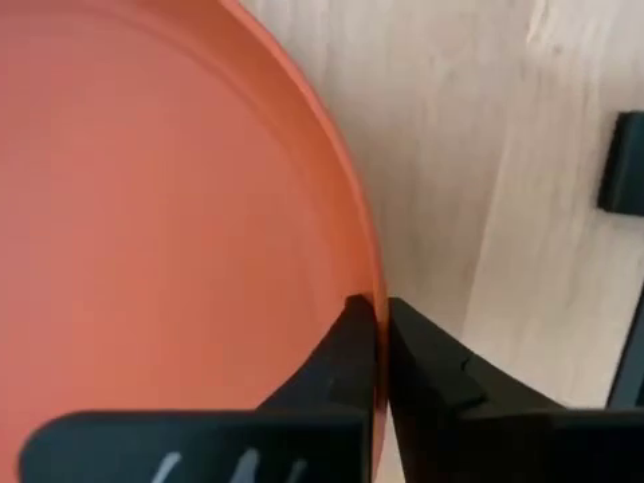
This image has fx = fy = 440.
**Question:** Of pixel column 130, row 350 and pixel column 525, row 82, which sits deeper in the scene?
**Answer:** pixel column 130, row 350

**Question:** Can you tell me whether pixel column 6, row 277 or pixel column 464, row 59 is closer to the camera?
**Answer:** pixel column 464, row 59

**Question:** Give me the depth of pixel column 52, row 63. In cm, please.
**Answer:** 12.4

